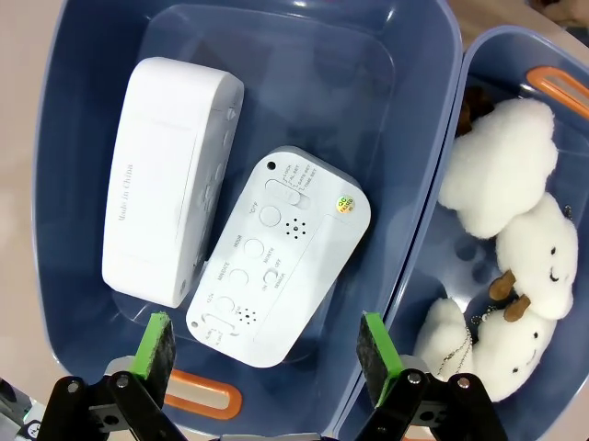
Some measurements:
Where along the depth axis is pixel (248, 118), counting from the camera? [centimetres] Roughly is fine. Somewhere near 21 centimetres.
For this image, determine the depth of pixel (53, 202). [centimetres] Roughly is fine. 16 centimetres or so.
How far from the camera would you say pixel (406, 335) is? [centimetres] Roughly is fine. Looks like 24 centimetres.
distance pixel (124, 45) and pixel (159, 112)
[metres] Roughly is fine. Estimated: 0.09 metres.
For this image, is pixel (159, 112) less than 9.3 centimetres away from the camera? No.
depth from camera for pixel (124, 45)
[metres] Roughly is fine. About 0.18 metres from the camera.
